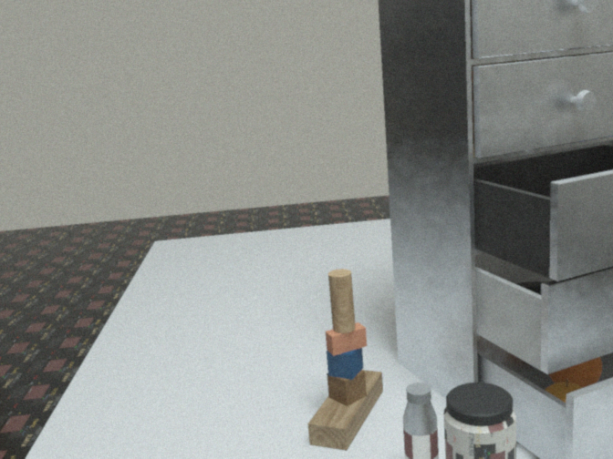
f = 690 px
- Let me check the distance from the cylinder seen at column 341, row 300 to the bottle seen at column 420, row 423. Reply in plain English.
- The direct distance between the cylinder seen at column 341, row 300 and the bottle seen at column 420, row 423 works out to 0.209 meters.
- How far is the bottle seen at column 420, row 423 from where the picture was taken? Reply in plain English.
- Seen from the camera, the bottle seen at column 420, row 423 lies at a depth of 0.814 meters.
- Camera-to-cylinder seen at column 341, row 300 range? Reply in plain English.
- The cylinder seen at column 341, row 300 lies at roughly 0.950 meters from the camera.
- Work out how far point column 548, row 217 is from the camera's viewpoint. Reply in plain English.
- Point column 548, row 217 lies at roughly 0.767 meters from the camera.
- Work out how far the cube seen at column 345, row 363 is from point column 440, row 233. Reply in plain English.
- The cube seen at column 345, row 363 and point column 440, row 233 sit about 0.228 meters from each other.
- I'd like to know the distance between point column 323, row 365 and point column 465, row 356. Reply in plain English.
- Between point column 323, row 365 and point column 465, row 356, the distance is 0.301 meters.
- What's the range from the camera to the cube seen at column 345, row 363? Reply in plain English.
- Looking through the camera, the cube seen at column 345, row 363 is about 0.971 meters away.
